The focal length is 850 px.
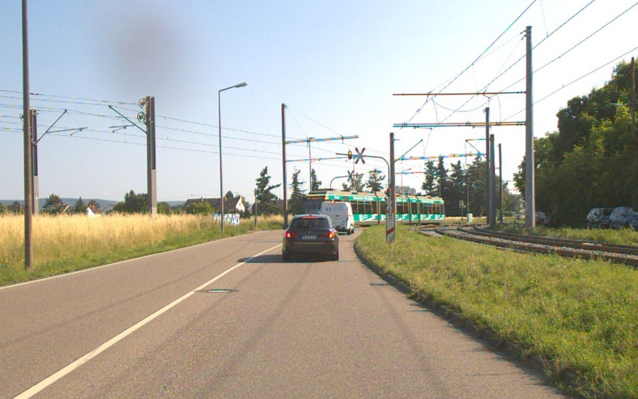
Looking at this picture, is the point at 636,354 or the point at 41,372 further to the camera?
the point at 41,372

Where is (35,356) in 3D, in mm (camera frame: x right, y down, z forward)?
(-3043, 1609, 9050)

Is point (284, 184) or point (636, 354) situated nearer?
point (636, 354)

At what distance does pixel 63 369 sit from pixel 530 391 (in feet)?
14.7

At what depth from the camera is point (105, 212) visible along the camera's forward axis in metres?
41.3

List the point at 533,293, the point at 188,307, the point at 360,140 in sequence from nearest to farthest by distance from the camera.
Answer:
the point at 533,293 < the point at 188,307 < the point at 360,140

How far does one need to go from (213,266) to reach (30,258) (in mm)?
4935

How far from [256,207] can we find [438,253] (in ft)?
169

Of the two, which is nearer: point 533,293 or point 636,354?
point 636,354

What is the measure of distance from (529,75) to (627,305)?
40692 mm

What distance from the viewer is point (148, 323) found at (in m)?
11.8

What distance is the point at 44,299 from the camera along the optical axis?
50.1 ft

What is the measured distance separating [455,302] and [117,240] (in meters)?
22.5

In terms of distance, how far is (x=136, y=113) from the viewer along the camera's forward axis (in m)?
45.9

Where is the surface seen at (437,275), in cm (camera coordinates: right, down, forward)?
(236, 144, 1692)

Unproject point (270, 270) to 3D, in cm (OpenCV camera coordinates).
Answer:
(-127, 177, 2227)

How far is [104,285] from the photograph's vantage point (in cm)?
1842

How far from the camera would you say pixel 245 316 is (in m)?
12.6

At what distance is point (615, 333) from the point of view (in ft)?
27.6

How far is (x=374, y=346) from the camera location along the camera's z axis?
9877 mm

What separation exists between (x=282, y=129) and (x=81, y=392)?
232ft

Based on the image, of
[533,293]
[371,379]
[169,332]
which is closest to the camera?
[371,379]

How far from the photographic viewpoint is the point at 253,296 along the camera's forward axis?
15.5 meters
